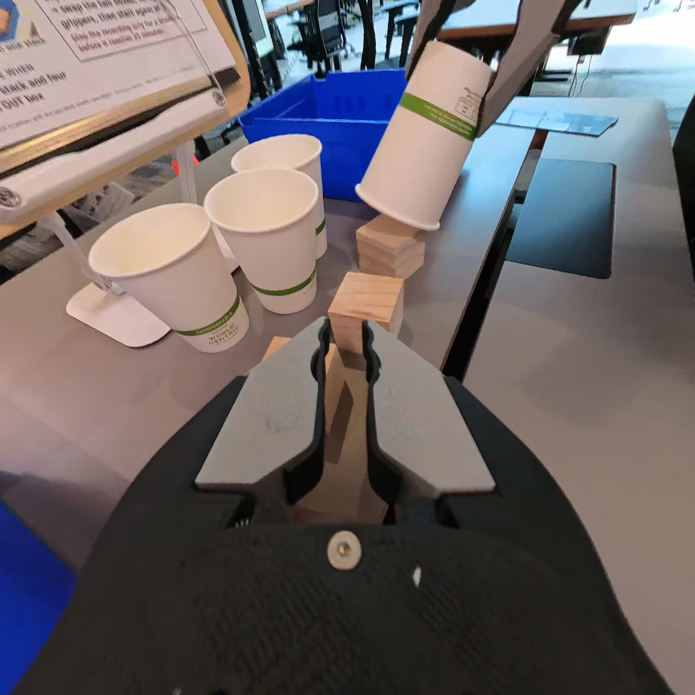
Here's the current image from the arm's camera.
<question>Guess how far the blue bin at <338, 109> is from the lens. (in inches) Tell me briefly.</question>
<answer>20.2 inches or so.</answer>
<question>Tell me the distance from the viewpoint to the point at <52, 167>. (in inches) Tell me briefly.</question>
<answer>Somewhere near 7.7 inches.</answer>
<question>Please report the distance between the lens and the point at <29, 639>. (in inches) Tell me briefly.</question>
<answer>Approximately 4.4 inches.</answer>
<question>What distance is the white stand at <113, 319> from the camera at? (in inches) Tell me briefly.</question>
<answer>12.9 inches from the camera.</answer>
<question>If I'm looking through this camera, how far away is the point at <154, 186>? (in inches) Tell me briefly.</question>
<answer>96.1 inches or so.</answer>
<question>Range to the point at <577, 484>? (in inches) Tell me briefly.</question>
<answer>Somewhere near 7.3 inches.</answer>
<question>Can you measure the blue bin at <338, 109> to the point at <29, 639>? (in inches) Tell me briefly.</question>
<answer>I'd say 26.5 inches.</answer>
